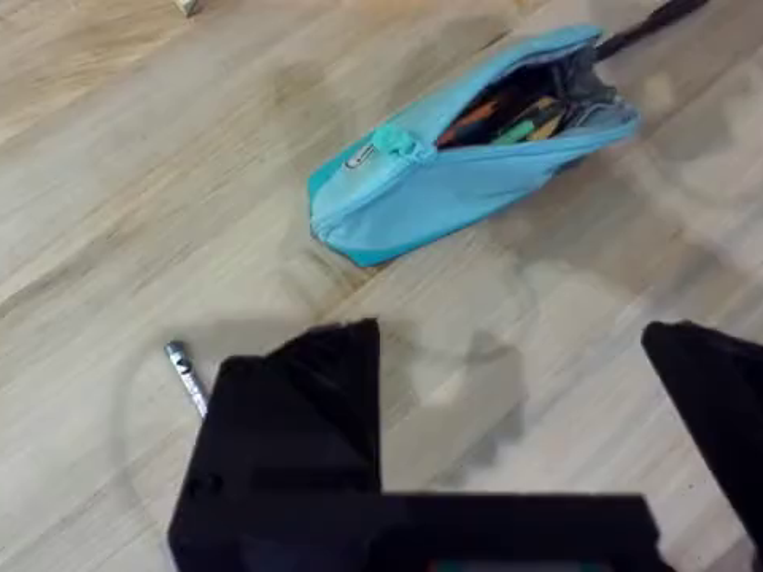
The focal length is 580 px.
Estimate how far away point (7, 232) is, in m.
0.388
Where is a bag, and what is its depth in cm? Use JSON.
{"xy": [468, 151], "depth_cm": 34.0}
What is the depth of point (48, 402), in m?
0.378
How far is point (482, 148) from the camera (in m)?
0.342
